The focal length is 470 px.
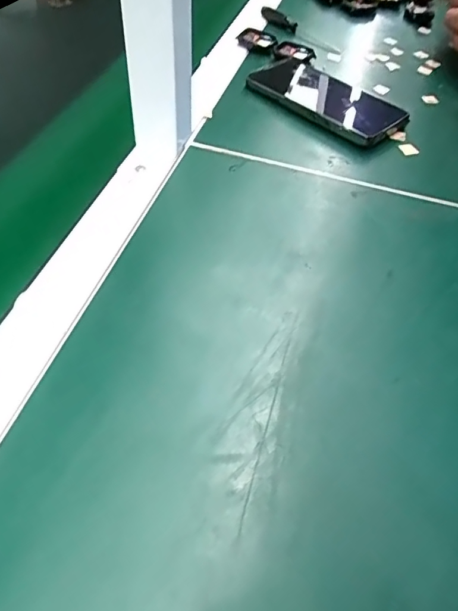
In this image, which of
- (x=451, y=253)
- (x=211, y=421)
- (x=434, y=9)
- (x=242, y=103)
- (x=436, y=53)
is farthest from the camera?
(x=434, y=9)

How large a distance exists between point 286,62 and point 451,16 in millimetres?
206

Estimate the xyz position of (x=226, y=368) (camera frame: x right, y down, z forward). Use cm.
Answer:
(-0.1, 3.9, 29.0)

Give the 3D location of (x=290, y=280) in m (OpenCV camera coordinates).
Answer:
(0.044, -0.018, 0.338)

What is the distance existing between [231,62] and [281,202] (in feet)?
0.836

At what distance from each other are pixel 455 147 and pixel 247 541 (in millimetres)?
427

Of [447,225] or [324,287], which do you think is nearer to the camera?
[324,287]

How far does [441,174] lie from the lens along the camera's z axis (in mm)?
454

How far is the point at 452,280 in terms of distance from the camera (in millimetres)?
356

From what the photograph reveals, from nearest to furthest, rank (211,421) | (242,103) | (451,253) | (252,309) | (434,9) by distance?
1. (211,421)
2. (252,309)
3. (451,253)
4. (242,103)
5. (434,9)

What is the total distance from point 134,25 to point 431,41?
1.542 ft

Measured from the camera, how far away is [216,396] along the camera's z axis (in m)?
0.277

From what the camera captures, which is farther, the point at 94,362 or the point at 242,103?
the point at 242,103

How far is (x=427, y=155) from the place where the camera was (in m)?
0.459

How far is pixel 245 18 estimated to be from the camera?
24.78 inches

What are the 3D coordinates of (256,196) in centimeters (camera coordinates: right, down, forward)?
(2.3, -9.3, 40.1)

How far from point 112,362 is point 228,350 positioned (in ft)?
0.241

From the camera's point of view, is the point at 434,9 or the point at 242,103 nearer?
the point at 242,103

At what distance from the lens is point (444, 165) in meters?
0.459

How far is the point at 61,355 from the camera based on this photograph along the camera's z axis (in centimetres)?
29.3

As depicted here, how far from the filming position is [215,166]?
42.2cm

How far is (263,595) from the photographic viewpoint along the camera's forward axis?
8.61 inches

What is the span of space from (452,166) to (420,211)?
107mm
